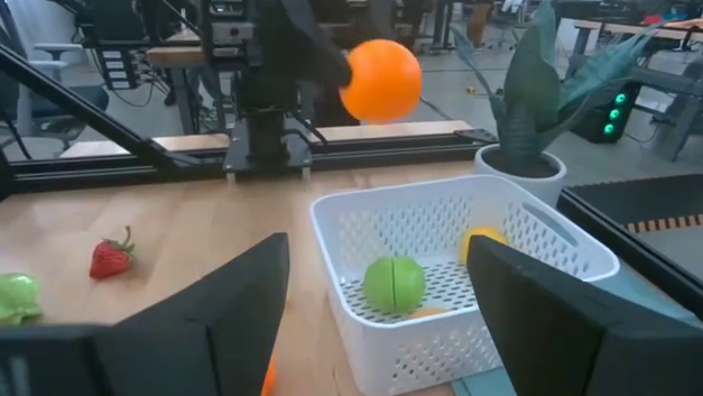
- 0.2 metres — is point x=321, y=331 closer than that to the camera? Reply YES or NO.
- NO
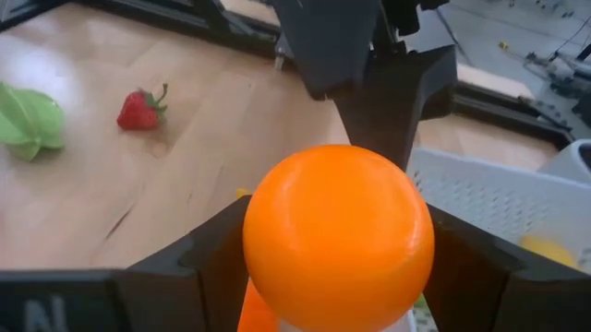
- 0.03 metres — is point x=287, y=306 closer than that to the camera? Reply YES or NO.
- NO
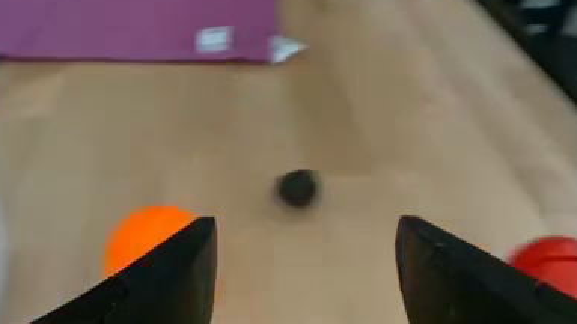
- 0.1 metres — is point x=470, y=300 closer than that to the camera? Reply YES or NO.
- YES
